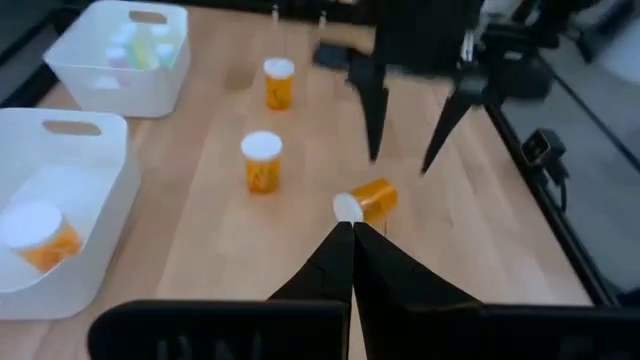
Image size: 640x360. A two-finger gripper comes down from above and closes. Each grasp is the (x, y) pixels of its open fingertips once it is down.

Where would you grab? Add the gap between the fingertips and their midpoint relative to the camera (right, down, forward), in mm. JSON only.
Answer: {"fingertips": [[234, 163], [289, 163]], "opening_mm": 65, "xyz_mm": [-72, -24, 388]}

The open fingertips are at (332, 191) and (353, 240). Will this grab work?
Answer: Yes

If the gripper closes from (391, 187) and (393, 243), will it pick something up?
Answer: No

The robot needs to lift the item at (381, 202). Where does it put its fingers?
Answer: [[348, 186], [375, 235]]

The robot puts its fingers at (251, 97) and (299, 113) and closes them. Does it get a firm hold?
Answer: No

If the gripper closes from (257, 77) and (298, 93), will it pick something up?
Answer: Yes

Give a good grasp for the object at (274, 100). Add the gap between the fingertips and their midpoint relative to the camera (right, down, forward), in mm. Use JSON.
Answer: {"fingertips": [[257, 84], [298, 84]], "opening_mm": 63, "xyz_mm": [-68, -151, 496]}

